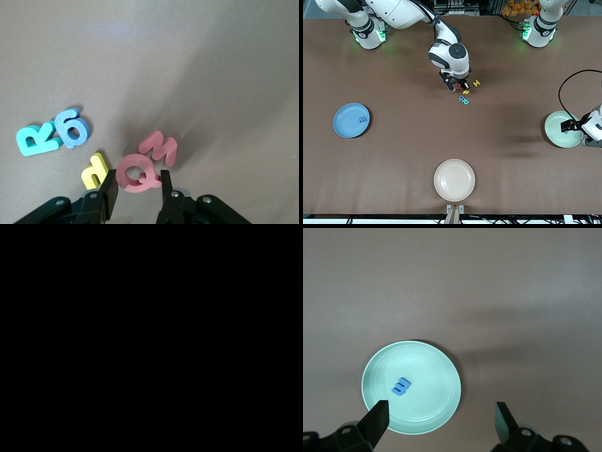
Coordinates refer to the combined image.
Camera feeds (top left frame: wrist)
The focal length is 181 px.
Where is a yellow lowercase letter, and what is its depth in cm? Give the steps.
Position in the image: (95, 171)
Endpoints: (86, 187), (103, 159)
Size in the image = √((103 − 86)² + (187 − 159)²) = 33 px
True size ≈ 3.1 cm
Depth = focal length × true size / size in the image = 181 × 3.1 / 33 = 17.0 cm
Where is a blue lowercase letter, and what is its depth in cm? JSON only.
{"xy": [72, 127], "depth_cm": 15.8}
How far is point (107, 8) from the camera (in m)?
0.144
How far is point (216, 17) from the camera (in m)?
0.147
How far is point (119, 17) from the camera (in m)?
0.145
